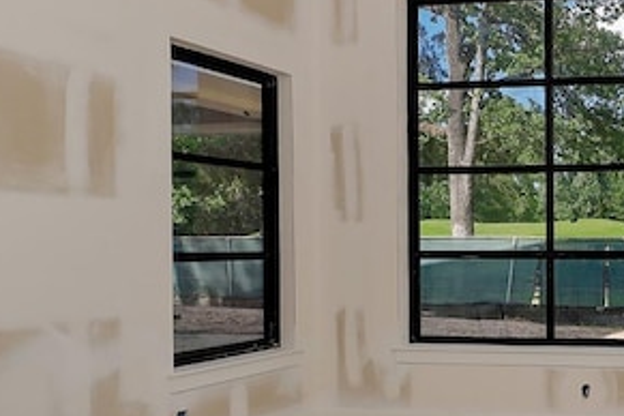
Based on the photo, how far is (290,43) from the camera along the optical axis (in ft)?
21.0

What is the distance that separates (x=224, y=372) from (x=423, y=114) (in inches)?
83.5

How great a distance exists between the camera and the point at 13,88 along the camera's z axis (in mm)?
4163

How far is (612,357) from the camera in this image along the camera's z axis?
20.1ft

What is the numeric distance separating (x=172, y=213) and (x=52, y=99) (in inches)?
39.3

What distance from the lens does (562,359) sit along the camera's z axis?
6.19 meters

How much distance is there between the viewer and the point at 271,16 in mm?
6155

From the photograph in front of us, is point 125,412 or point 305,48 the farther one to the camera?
point 305,48

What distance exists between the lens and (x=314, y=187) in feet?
21.8

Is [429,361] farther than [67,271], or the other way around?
[429,361]

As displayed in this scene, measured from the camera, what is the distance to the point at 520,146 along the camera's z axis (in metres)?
6.48

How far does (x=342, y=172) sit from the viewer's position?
21.8 feet

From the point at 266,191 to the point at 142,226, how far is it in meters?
1.49

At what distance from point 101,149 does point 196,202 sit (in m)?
0.91

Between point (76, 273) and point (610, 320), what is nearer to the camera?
point (76, 273)

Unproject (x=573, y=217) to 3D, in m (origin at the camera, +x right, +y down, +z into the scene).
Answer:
(1.51, 0.06, 6.34)

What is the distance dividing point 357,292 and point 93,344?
2332 millimetres

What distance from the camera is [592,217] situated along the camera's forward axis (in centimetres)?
631

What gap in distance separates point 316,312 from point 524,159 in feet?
5.00

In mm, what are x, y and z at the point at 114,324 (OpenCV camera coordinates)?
(-832, 495, 4684)

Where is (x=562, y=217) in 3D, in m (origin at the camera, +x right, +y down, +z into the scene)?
(1.46, 0.06, 6.36)
